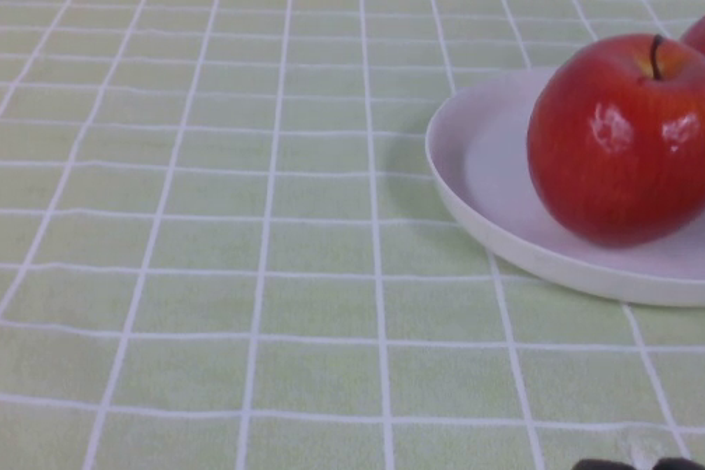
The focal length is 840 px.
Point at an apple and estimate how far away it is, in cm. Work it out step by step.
Position in the image: (635, 133)
Edge pixels: (561, 66), (703, 209)
Span in the image = sqrt((703 - 561)^2 + (209 - 66)^2) = 202 px
True span: about 7.8 cm
Distance = focal length * true span / span in the image = 840 * 7.8 / 202 = 32.4 cm
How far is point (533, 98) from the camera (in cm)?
44.4
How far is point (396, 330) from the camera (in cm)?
32.1
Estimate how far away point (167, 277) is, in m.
0.347
